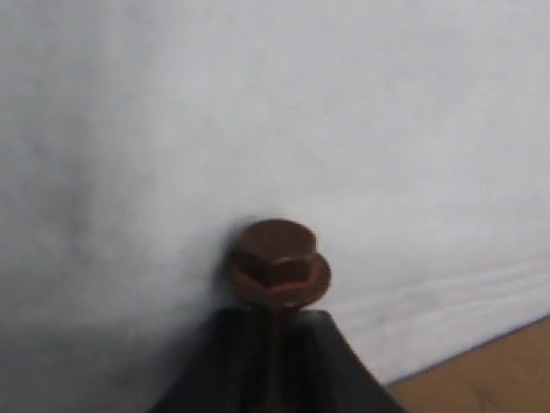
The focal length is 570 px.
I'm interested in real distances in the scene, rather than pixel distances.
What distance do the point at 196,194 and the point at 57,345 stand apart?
0.115ft

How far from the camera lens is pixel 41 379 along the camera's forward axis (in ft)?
0.327

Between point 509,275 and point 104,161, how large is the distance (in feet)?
0.428

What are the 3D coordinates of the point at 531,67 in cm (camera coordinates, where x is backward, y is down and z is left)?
(-14.6, -3.5, -6.4)

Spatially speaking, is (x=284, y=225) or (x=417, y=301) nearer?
(x=284, y=225)

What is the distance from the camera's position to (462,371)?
0.165m

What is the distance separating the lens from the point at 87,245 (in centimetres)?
9.6

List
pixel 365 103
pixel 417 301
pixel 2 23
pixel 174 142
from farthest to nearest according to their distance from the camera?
pixel 417 301 > pixel 365 103 > pixel 174 142 > pixel 2 23

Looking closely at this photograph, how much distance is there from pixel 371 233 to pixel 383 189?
0.011 m

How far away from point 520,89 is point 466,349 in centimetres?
7.8

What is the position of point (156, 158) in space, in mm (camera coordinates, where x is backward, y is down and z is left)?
(-97, -8, 20)

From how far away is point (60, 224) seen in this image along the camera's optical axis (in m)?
0.092

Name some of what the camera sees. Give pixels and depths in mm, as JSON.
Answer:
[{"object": "copper-coloured bolt", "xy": [276, 268], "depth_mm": 103}]

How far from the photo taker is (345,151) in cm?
12.1

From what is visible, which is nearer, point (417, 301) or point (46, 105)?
point (46, 105)

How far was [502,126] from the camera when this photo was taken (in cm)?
14.7

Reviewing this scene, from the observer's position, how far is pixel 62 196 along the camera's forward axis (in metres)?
0.091

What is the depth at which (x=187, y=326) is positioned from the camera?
0.113 meters
